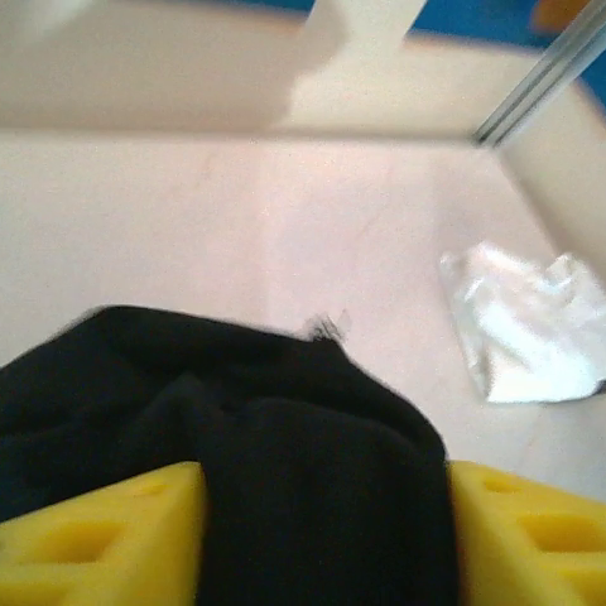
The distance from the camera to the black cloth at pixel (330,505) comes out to nine centimetres.
